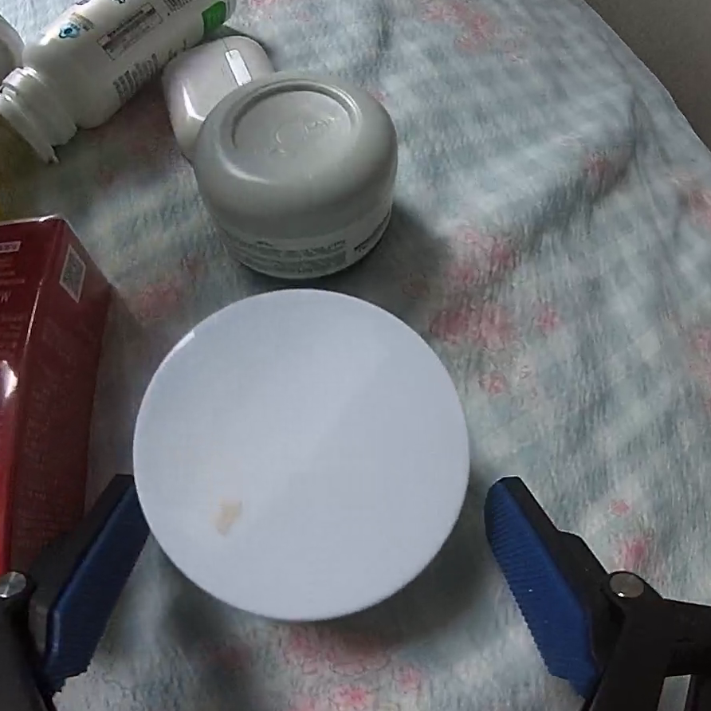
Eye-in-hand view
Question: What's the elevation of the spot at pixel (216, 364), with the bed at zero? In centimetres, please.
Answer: 3.4 centimeters.

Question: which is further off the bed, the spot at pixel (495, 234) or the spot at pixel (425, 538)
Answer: The spot at pixel (425, 538).

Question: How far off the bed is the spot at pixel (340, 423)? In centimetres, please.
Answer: 3.7 centimeters.

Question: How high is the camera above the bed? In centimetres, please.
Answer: 13.0 centimeters.

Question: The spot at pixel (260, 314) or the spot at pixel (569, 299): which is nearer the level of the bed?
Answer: The spot at pixel (569, 299).

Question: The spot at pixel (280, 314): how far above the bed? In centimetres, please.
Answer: 3.5 centimeters.

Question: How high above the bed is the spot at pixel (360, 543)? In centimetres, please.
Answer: 3.7 centimeters.

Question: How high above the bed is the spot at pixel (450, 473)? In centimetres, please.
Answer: 3.9 centimeters.

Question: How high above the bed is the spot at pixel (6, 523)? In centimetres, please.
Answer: 3.0 centimeters.

